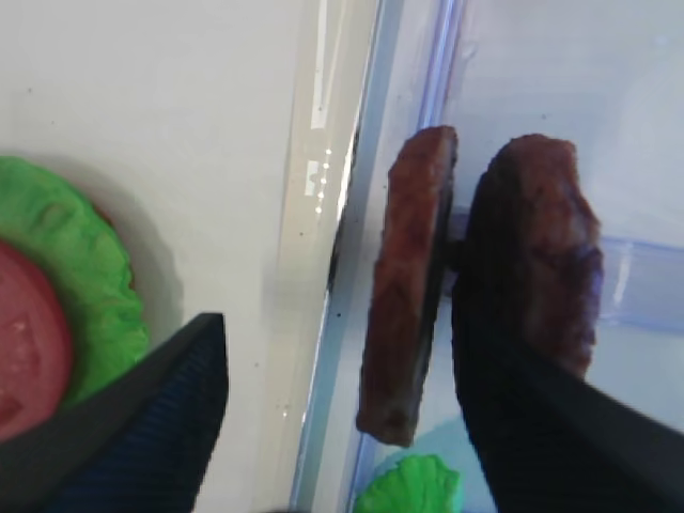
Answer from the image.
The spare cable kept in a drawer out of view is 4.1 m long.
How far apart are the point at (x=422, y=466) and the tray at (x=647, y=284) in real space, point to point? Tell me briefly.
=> Approximately 11.2 cm.
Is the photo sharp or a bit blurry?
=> A bit blurry
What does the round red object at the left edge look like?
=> A slice of tomato
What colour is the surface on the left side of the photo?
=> Off-white
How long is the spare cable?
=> The spare cable is 4.1 m long.
